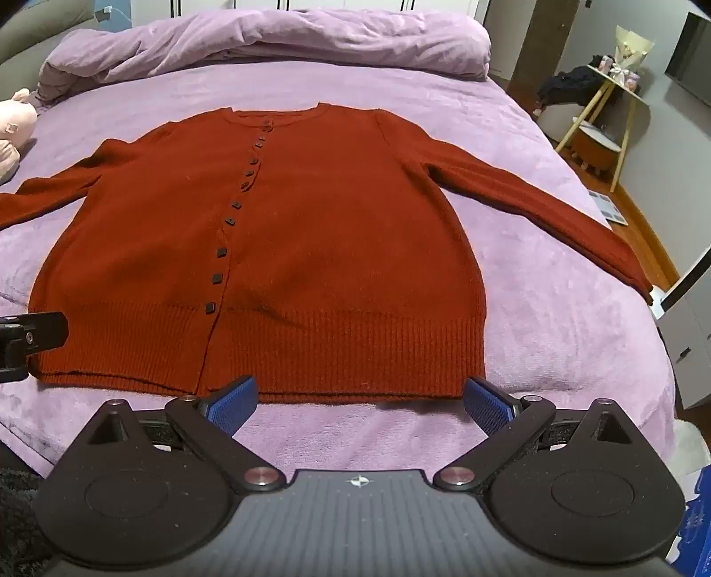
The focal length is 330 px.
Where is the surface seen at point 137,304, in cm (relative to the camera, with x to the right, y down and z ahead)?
(-19.5, 0.3, 24.5)

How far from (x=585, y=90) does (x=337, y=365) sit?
2460mm

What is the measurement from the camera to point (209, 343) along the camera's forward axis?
0.800 feet

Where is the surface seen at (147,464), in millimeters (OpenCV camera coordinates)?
(-43, 33, 51)

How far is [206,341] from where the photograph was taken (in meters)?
0.243

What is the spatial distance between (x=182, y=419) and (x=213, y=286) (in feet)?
0.693

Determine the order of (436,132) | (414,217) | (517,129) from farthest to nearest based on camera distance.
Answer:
(517,129)
(436,132)
(414,217)

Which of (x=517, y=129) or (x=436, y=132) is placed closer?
(x=436, y=132)

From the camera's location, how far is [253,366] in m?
0.239

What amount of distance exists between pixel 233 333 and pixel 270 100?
20.38 inches

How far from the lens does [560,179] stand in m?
0.483

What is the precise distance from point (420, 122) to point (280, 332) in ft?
1.570

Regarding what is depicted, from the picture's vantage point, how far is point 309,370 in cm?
24.2

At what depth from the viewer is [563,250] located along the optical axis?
1.143ft

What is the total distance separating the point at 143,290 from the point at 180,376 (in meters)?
0.091

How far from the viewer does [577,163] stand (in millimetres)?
1785

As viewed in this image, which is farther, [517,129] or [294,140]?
[517,129]

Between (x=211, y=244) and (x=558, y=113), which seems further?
(x=558, y=113)

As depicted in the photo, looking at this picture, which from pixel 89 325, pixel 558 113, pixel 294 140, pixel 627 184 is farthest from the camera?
pixel 558 113

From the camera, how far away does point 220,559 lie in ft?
0.112

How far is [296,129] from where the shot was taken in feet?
1.505

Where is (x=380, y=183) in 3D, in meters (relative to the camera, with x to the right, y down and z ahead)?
(0.025, -0.141, 0.381)

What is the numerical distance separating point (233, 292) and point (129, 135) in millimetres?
494
